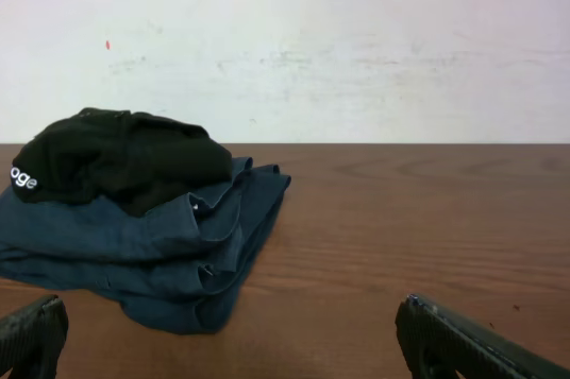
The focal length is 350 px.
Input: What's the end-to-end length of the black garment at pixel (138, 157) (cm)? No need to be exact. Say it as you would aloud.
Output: twenty centimetres
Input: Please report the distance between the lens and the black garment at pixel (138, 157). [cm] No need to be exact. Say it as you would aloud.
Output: thirty-two centimetres
